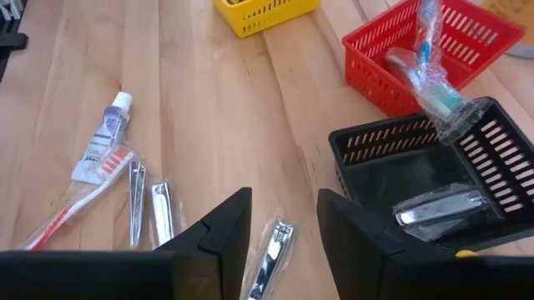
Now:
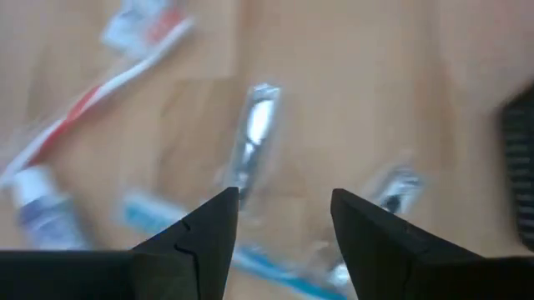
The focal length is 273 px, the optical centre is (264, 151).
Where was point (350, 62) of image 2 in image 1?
[237, 160]
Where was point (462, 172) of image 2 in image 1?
hidden
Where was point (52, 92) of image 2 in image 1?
[34, 218]
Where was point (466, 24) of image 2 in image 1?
[306, 124]
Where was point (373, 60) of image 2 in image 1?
[252, 156]
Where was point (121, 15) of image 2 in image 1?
[81, 161]
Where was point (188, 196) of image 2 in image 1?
hidden
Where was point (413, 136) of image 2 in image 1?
[284, 199]
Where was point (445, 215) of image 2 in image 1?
[314, 248]
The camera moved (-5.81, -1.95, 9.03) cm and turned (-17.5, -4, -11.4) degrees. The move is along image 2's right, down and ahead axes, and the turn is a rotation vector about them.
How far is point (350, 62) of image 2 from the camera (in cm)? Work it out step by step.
Same point in image 1: (237, 160)
Lens distortion: small
Without the rotation = (237, 160) rotated by (17.5, 4, 11.4) degrees = (263, 72)
Parallax in x = 263 - 350 = -87 px
Pixels from centre = 263 - 264 = -1 px
Depth = (focal length * move right - pixels from centre * move ahead) / parallax = (273 * (-5.81) - (-1) * 9.03) / (-87) = (-1586.13 - (-9.03)) / (-87) = -1577.1 / (-87) = 18.1 cm
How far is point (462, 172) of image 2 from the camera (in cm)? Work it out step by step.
Same point in image 1: hidden, so can't triangulate
Estimated depth ≈ 16.6 cm
